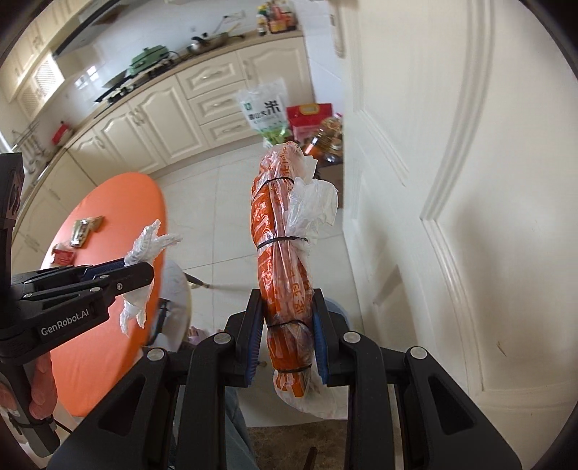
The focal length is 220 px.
Input: Need the farther of the point at column 102, row 155 and the point at column 216, row 57 from the camera.
Output: point at column 102, row 155
Input: Say which is nearer to the lens: the point at column 248, row 254 or the point at column 441, row 230.
Output: point at column 441, row 230
Input: i need the depth for the point at column 270, row 54
Report lengths in cm. Digits only.
Output: 104.5
Input: Does the point at column 315, row 257 sit beyond the 50 centimeters mark from the camera?
Output: Yes
Input: What depth does the camera see the point at column 147, row 408 at? Report lengths in cm. Digits only.
Output: 3.8
Input: distance the point at column 216, row 57 and the point at column 248, row 254
Report lengths in cm. Digits only.
Output: 127.0
